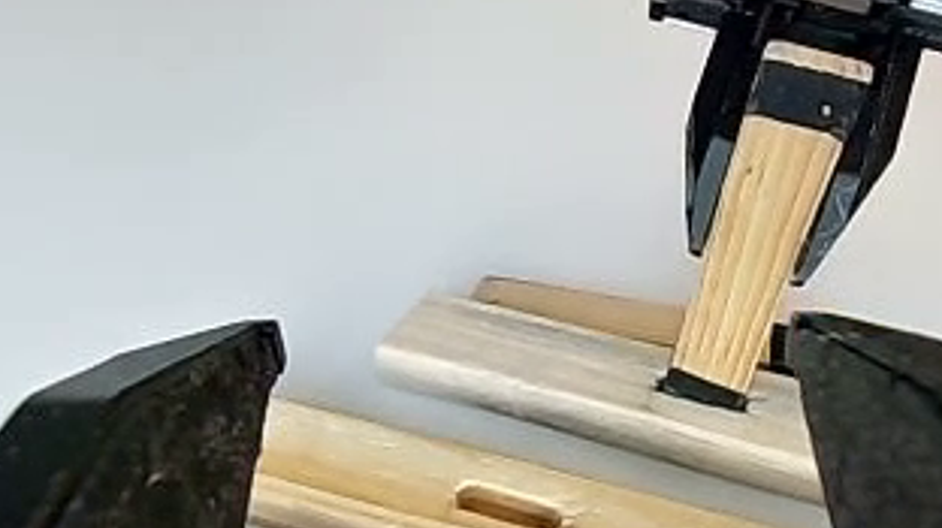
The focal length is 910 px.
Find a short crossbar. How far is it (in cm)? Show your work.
Position in the image: (762, 230)
Opposite edges: (689, 398), (824, 52)
Size in the image = sqrt((824 - 689)**2 + (398 - 52)**2) = 371 px
Physical size ~ 10.5 cm
Distance from the camera = focal length * physical size / size in the image = 910 * 10.5 / 371 = 25.8 cm
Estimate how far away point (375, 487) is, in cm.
25.4
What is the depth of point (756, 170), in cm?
24.4
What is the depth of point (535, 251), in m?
0.367
